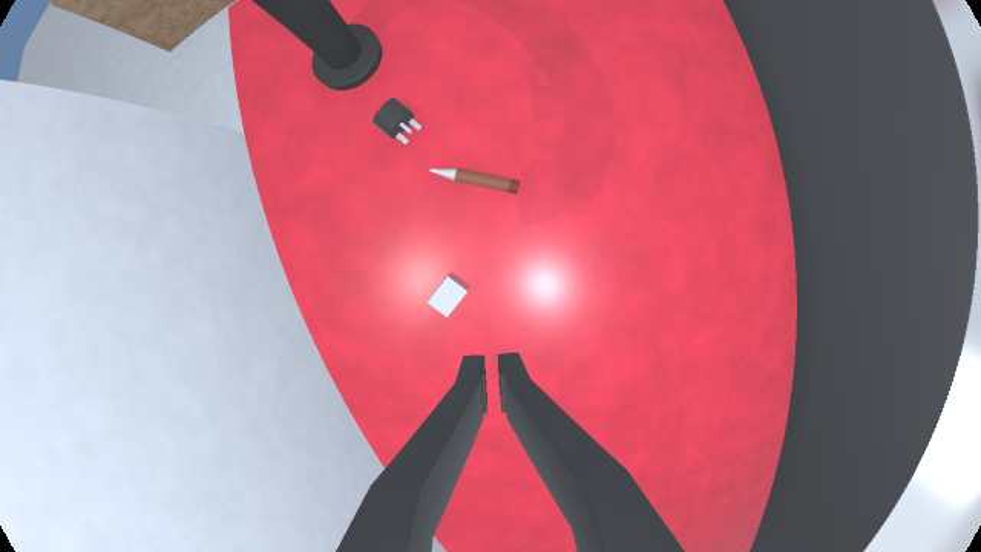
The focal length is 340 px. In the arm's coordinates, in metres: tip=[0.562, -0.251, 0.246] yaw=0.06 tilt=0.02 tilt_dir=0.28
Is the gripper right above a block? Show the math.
Block: pixel (448, 295)
Going straight down, the gripper lands at: (480, 269)
Gap right in the picture ≈ -0.040 m
Gap up in the picture ≈ -0.025 m
Picture right, in the arm's axes = (cos(yaw), sin(yaw)) = (cos(0.06), sin(0.06)) = (0.998, 0.060)
Picture up, in the arm's axes = (-sin(yaw), cos(yaw)) = (-0.060, 0.998)
Move = gap right × picture right + gap up × picture up = -0.040 × (0.998, 0.060) + (-0.025) × (-0.060, 0.998) = (-0.038, -0.027) m
Target = tip + move = (0.562, -0.251) + (-0.038, -0.027) = (0.524, -0.278) m
Length of the move = √((-0.038)² + (-0.027)²) = 0.047 m
Lined up (within 0.02 m)? 0.047 ≥ 0.02, so no
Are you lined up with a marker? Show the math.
Marker: pixel (480, 180)
Going straight down, the gripper lands at: (480, 269)
Gap right in the picture ≈ 0.006 m
Gap up in the picture ≈ 0.104 m
Picture right, in the arm's axes = (cos(yaw), sin(yaw)) = (cos(0.06), sin(0.06)) = (0.998, 0.060)
Picture up, in the arm's axes = (-sin(yaw), cos(yaw)) = (-0.060, 0.998)
Move = gap right × picture right + gap up × picture up = 0.006 × (0.998, 0.060) + 0.104 × (-0.060, 0.998) = (0.000, 0.104) m
Target = tip + move = (0.562, -0.251) + (0.000, 0.104) = (0.562, -0.147) m
Length of the move = √(0.000² + 0.104²) = 0.104 m
Lined up (within 0.02 m)? 0.104 ≥ 0.02, so no
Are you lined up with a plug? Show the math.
Plug: pixel (396, 120)
Going straight down, the gripper lands at: (480, 269)
Gap right in the picture ≈ -0.082 m
Gap up in the picture ≈ 0.176 m
Picture right, in the arm's axes = (cos(yaw), sin(yaw)) = (cos(0.06), sin(0.06)) = (0.998, 0.060)
Picture up, in the arm's axes = (-sin(yaw), cos(yaw)) = (-0.060, 0.998)
Move = gap right × picture right + gap up × picture up = -0.082 × (0.998, 0.060) + 0.176 × (-0.060, 0.998) = (-0.092, 0.171) m
Target = tip + move = (0.562, -0.251) + (-0.092, 0.171) = (0.470, -0.080) m
Length of the move = √((-0.092)² + 0.171²) = 0.194 m
Lined up (within 0.02 m)? 0.194 ≥ 0.02, so no
